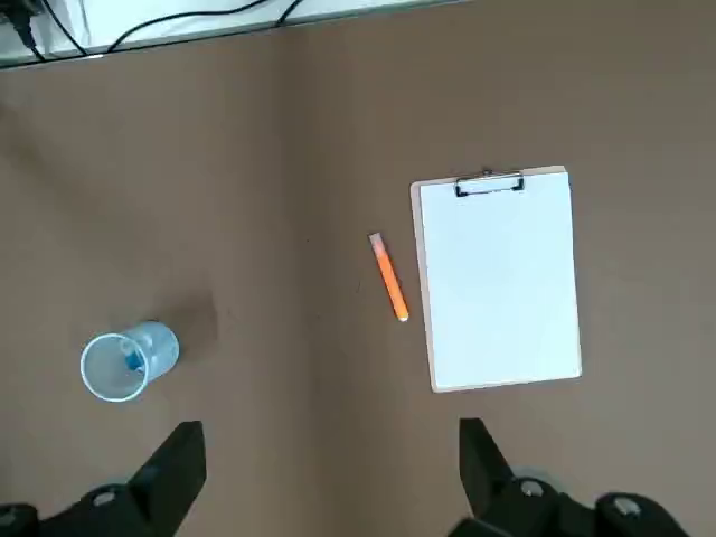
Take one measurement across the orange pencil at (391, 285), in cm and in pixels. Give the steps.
Actual size ≈ 13.1 cm
Edge pixels: (374, 234), (404, 320)
Size in the image = √((404 - 374)² + (320 - 234)²) = 91 px
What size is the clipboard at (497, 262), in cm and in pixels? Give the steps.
Actual size ≈ 31.3 cm
Edge pixels: (488, 170), (510, 384)
Size in the image = √((510 - 488)² + (384 - 170)²) = 215 px
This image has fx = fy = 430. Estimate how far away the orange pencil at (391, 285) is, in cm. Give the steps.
Distance from the camera = focal length · actual size / size in the image = 430 · 13.1 / 91 = 61.9 cm
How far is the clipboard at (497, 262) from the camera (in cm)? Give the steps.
Distance from the camera = focal length · actual size / size in the image = 430 · 31.3 / 215 = 62.6 cm
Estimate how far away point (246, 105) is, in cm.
61.4
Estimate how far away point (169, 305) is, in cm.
64.1
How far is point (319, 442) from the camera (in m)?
0.651
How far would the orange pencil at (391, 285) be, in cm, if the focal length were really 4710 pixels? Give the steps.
Distance from the camera = focal length · actual size / size in the image = 4710 · 13.1 / 91 = 678.0 cm
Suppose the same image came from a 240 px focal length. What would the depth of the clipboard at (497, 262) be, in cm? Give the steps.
Distance from the camera = focal length · actual size / size in the image = 240 · 31.3 / 215 = 34.9 cm
